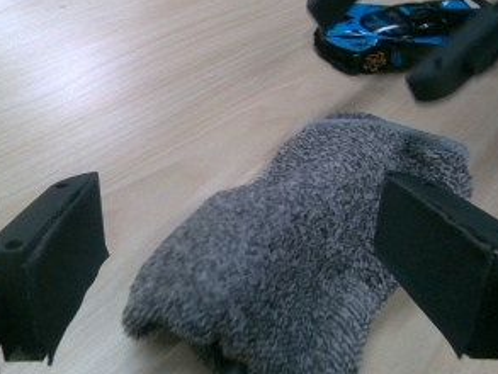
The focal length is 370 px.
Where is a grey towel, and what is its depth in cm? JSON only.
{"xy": [265, 283], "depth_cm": 13.7}
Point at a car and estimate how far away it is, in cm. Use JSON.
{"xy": [383, 38], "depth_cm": 27.5}
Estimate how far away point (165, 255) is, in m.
0.144
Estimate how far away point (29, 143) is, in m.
0.220
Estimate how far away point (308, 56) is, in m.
0.298
